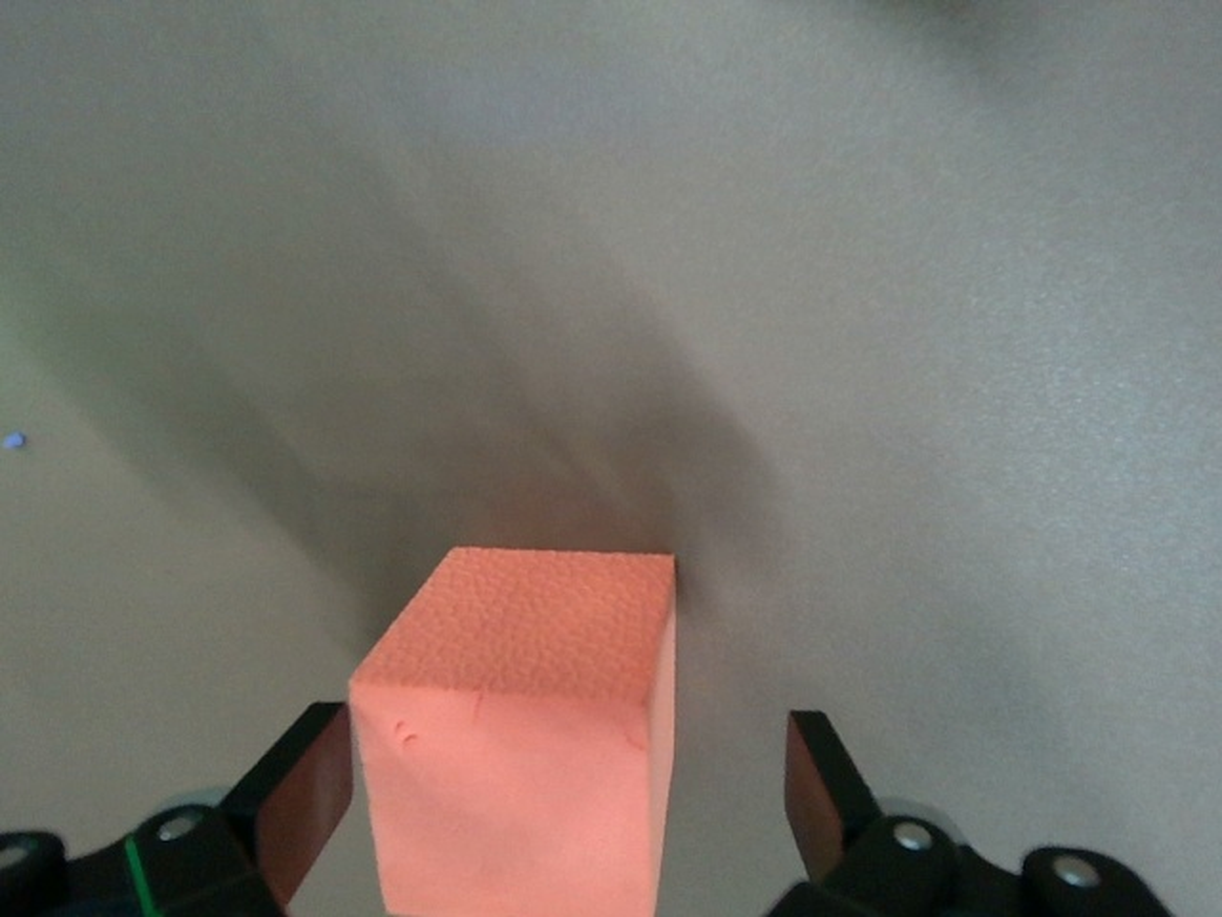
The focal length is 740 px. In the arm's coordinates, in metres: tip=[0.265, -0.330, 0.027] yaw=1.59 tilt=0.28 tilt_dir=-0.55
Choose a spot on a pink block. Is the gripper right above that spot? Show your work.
Pink block: at (516, 696)
Where the gripper would land: (570, 746)
Error right in the image ≈ -0.004 m
Error up in the image ≈ 0.030 m
Image right, in the arm's axes = (cos(yaw), sin(yaw)) = (cos(1.59), sin(1.59)) = (-0.019, 1.000)
Image up, in the arm's axes = (-sin(yaw), cos(yaw)) = (-1.000, -0.019)
Move = error right × image right + error up × image up = -0.004 × (-0.019, 1.000) + 0.030 × (-1.000, -0.019) = (-0.030, -0.005) m
Target = tip + move = (0.265, -0.330) + (-0.030, -0.005) = (0.235, -0.335) m
Length of the move = √((-0.030)² + (-0.005)²) = 0.030 m
Lined up (within 0.02 m)? 0.030 ≥ 0.02, so no
